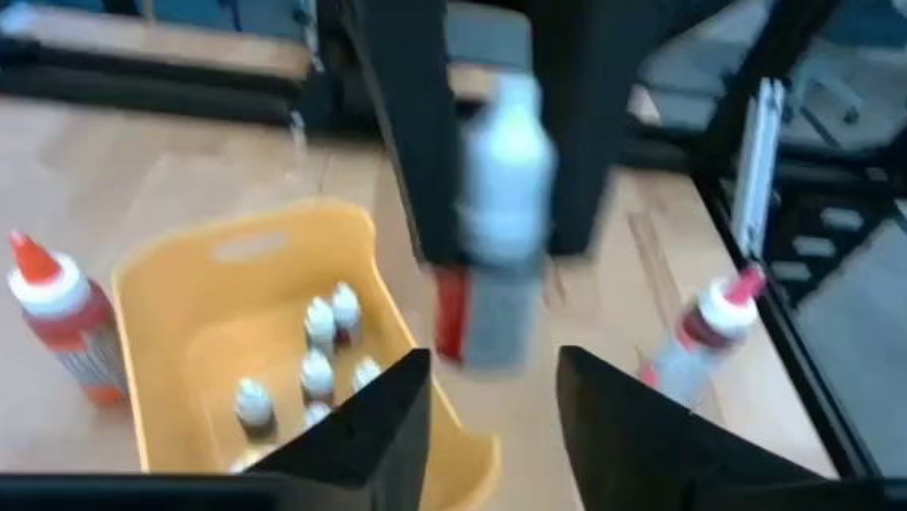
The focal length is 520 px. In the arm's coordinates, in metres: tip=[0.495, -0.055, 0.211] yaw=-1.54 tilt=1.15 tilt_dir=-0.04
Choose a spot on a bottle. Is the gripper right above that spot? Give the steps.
Bottle: pixel (68, 309)
Spot straight below the gripper: (500, 372)
Gap right in the image ≈ -0.178 m
Gap up in the image ≈ 0.101 m
Image right, in the arm's axes = (cos(yaw), sin(yaw)) = (cos(-1.54), sin(-1.54)) = (0.031, -1.000)
Image up, in the arm's axes = (-sin(yaw), cos(yaw)) = (1.000, 0.031)
Move = gap right × image right + gap up × image up = -0.178 × (0.031, -1.000) + 0.101 × (1.000, 0.031) = (0.095, 0.181) m
Target = tip + move = (0.495, -0.055) + (0.095, 0.181) = (0.590, 0.126) m
Distance to move = √(0.095² + 0.181²) = 0.204 m
Lined up (within 0.02 m)? 0.204 ≥ 0.02, so no
